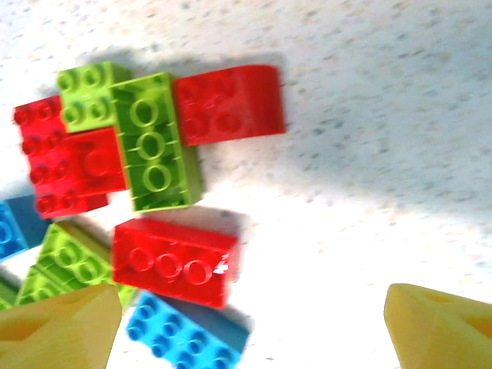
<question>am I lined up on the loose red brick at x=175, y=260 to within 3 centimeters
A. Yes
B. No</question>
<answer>B</answer>
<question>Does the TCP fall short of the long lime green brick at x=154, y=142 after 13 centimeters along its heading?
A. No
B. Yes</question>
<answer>A</answer>
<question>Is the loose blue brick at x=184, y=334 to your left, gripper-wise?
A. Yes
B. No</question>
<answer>A</answer>
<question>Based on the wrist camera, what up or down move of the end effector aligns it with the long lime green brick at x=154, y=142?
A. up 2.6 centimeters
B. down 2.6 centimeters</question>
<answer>A</answer>
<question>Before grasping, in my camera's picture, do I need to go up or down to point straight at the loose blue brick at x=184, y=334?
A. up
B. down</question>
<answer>B</answer>
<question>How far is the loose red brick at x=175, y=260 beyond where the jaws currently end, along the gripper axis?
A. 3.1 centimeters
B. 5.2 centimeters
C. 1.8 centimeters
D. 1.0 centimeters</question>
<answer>B</answer>
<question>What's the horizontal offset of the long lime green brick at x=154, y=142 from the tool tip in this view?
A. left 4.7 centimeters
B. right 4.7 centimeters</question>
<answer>A</answer>
